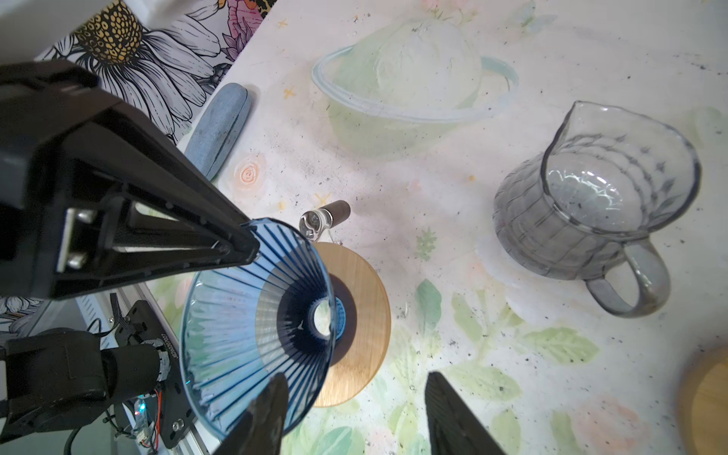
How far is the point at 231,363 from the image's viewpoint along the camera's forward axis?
5.84 inches

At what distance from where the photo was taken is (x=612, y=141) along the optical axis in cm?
18.4

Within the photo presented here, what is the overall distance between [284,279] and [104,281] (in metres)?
0.083

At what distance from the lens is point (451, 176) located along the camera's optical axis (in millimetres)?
284

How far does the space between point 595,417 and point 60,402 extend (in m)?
0.465

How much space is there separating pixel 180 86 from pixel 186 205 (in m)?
0.498

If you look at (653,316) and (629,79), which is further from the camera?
(629,79)

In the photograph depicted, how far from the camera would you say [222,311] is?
6.01 inches

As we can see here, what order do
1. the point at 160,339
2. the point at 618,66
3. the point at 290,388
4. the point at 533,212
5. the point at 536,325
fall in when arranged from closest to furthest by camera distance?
the point at 290,388 → the point at 533,212 → the point at 536,325 → the point at 618,66 → the point at 160,339

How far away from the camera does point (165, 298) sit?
0.390 meters

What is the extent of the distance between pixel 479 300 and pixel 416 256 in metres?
0.073

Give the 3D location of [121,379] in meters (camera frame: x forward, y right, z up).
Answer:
(0.294, -0.272, -0.150)

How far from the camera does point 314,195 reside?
0.339 meters

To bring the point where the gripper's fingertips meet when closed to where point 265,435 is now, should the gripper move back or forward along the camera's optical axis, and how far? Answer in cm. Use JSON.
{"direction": "back", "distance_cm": 2.5}

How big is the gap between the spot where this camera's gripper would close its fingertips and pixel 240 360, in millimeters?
90

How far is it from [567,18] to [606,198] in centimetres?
19.6

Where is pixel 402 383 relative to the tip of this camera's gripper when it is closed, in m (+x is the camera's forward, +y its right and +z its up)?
(0.165, 0.047, -0.085)

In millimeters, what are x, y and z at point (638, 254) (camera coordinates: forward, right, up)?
(152, 169, -8)

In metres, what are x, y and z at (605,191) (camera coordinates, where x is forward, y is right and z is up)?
(0.233, 0.227, 0.043)

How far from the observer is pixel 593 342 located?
0.709 ft

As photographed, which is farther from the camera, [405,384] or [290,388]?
[405,384]

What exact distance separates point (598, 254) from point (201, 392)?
0.265 metres

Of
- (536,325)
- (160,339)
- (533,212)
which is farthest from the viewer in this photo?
(160,339)

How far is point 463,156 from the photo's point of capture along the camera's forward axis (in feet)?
0.933

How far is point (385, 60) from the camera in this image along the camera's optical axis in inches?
13.60

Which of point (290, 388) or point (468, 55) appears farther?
point (468, 55)

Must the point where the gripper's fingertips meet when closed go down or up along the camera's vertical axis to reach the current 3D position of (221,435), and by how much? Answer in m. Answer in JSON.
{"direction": "down", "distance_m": 0.036}
